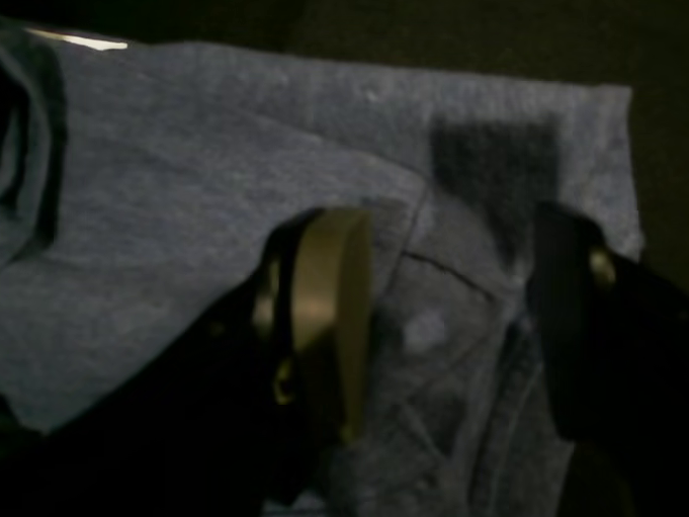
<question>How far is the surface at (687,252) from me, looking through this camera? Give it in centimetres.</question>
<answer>Approx. 16.5 centimetres</answer>
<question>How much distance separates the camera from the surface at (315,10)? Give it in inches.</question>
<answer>Approx. 7.0 inches</answer>
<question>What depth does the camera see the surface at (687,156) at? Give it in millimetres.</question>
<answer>Approx. 167 millimetres</answer>
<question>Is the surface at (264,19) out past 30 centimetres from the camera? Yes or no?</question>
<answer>No</answer>
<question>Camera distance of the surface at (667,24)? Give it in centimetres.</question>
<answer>Approx. 17.0 centimetres</answer>
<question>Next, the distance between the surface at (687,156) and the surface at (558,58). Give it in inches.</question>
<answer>Approx. 2.1 inches</answer>
